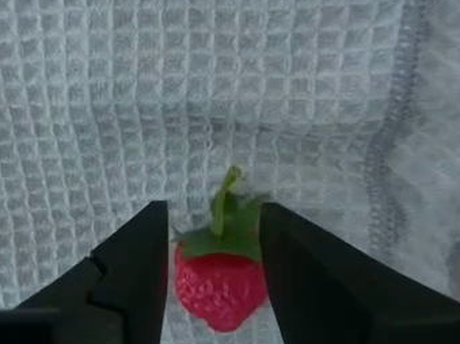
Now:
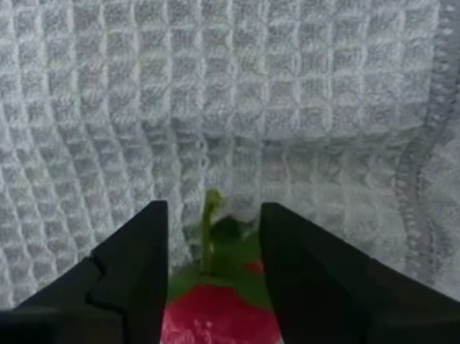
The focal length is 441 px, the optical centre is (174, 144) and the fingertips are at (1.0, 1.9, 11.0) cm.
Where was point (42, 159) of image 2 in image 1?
[74, 133]
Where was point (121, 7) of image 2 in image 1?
[151, 12]
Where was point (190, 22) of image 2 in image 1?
[205, 27]
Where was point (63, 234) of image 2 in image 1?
[84, 203]
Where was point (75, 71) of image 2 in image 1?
[111, 60]
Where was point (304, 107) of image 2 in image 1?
[292, 99]
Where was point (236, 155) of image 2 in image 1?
[235, 139]
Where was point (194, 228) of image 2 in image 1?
[196, 200]
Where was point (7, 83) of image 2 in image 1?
[53, 67]
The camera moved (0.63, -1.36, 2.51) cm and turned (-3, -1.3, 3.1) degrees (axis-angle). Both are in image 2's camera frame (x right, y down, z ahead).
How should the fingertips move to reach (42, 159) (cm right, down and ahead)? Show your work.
In image 1: (74, 133)
Lens distortion: small
Without the rotation = (74, 133) rotated by (3, 1.3, -3.1) degrees = (83, 115)
Disparity in y = 115 - 159 = -44 px
Pixels from centre = 115 - 144 = -29 px
Depth = (focal length × move down - pixels from centre × move ahead) / disparity = (441 × (-1.36) - (-29) × 2.51) / (-44) = (-599.76 - (-72.79)) / (-44) = -526.97 / (-44) = 12.0 cm
Right of the camera = (x - centre x) × depth / focal length = (42 - 174) × 12.0 / 441 = -3.6 cm
Down from the camera = (y - centre y) × depth / focal length = (159 - 144) × 12.0 / 441 = 0.4 cm
Offset = (right, down, depth) - fingertips = (-3.6, 0.4, 12.0) - (1.0, 1.9, 11.0) = (-4.6, -1.5, 1.0) cm
Between the fingers? maybe
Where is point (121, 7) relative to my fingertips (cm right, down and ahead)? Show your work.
In image 1: (151, 12)
Lens distortion: small
Without the rotation = (151, 12) rotated by (3, 1.3, -3.1) degrees = (153, -12)
Disparity in x = 153 - 121 = 32 px
Pixels from centre = 153 - 174 = -21 px
Depth = (focal length × move right - pixels from centre × move ahead) / disparity = (441 × 0.63 - (-21) × 2.51) / 32 = (277.83 - (-52.71)) / 32 = 330.54 / 32 = 10.3 cm
Right of the camera = (x - centre x) × depth / focal length = (121 - 174) × 10.3 / 441 = -1.2 cm
Down from the camera = (y - centre y) × depth / focal length = (7 - 144) × 10.3 / 441 = -3.2 cm
Offset = (right, down, depth) - fingertips = (-1.2, -3.2, 10.3) - (1.0, 1.9, 11.0) = (-2.2, -5.1, -0.7) cm
Between the fingers? no
